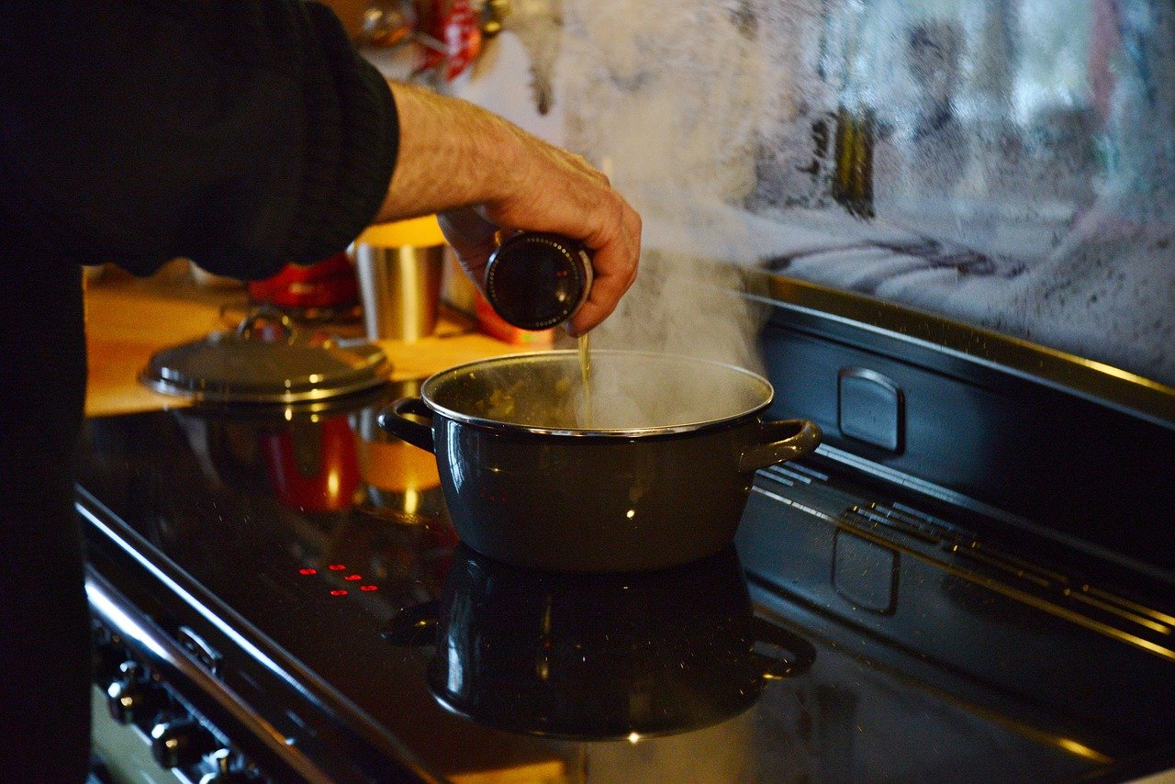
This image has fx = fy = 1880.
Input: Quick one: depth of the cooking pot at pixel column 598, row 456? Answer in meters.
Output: 1.227 m
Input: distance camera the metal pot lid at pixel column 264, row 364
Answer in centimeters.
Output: 187.4 cm
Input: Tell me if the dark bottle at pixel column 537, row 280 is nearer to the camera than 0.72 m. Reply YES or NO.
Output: NO
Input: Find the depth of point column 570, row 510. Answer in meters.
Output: 1.248 m
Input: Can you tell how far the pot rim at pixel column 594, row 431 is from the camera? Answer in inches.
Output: 48.1 in
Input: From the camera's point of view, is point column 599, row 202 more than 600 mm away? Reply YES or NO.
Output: YES
